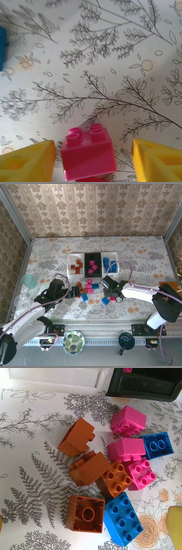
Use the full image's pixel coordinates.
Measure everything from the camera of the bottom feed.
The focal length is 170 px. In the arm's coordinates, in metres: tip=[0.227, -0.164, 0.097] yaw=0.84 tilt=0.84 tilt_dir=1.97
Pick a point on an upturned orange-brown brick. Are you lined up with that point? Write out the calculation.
Upturned orange-brown brick: pixel (86, 513)
Where the gripper would land if lowered vertically: (48, 511)
Gap right in the image: about 0.035 m
Gap up in the image: about -0.002 m
Image right, in the arm's axes = (cos(yaw), sin(yaw)) = (cos(0.84), sin(0.84)) = (0.667, 0.745)
Image up, in the arm's axes = (-sin(yaw), cos(yaw)) = (-0.745, 0.667)
Move = gap right * image right + gap up * image up = 0.035 * (0.667, 0.745) + (-0.002) * (-0.745, 0.667) = (0.025, 0.025) m
New position = tip + move = (0.227, -0.164) + (0.025, 0.025) = (0.252, -0.139) m
Length of the move = sqrt(0.025^2 + 0.025^2) = 0.035 m
Lined up (within 0.02 m)? 0.035 >= 0.02, so no
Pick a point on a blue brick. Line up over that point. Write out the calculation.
Blue brick: pixel (123, 518)
Where the gripper would land if lowered vertically: (48, 511)
Gap right in the image: about 0.077 m
Gap up in the image: about -0.009 m
Image right, in the arm's axes = (cos(yaw), sin(yaw)) = (cos(0.84), sin(0.84)) = (0.667, 0.745)
Image up, in the arm's axes = (-sin(yaw), cos(yaw)) = (-0.745, 0.667)
Move = gap right * image right + gap up * image up = 0.077 * (0.667, 0.745) + (-0.009) * (-0.745, 0.667) = (0.058, 0.051) m
New position = tip + move = (0.227, -0.164) + (0.058, 0.051) = (0.285, -0.113) m
Length of the move = sqrt(0.058^2 + 0.051^2) = 0.077 m
Lined up to begin with (within 0.02 m)? 0.077 >= 0.02, so no
